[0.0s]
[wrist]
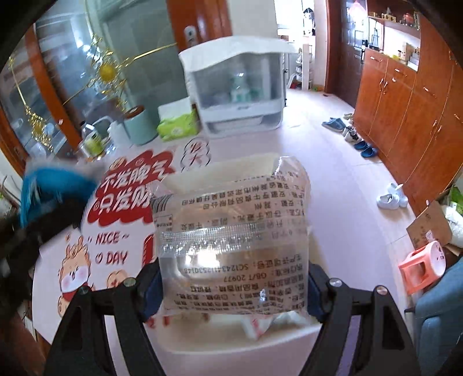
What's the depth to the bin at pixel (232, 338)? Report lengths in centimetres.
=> 22.5 centimeters.
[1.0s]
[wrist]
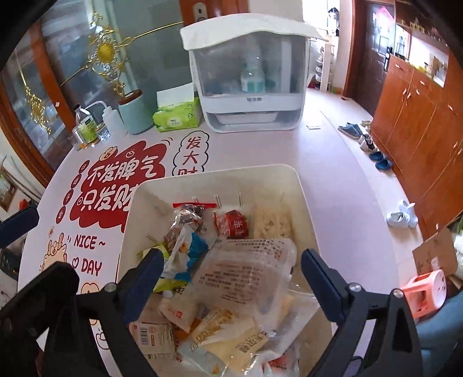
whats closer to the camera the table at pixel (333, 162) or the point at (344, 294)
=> The point at (344, 294).
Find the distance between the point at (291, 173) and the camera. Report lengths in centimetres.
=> 23.9 centimeters.
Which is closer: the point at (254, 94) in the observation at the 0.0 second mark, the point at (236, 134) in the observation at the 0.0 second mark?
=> The point at (254, 94) in the observation at the 0.0 second mark.
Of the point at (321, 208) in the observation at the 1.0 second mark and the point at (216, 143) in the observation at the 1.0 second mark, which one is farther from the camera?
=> The point at (216, 143) in the observation at the 1.0 second mark.
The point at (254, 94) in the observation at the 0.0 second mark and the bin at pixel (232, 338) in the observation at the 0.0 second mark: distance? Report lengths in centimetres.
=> 56.0 centimeters.
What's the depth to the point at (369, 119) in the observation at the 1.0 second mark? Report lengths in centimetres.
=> 171.0 centimeters.
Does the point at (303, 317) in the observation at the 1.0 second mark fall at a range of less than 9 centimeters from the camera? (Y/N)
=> N.
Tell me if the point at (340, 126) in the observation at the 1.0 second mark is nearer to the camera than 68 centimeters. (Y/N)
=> N.
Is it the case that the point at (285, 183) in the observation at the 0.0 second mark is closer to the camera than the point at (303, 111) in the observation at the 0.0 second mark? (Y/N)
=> Y.
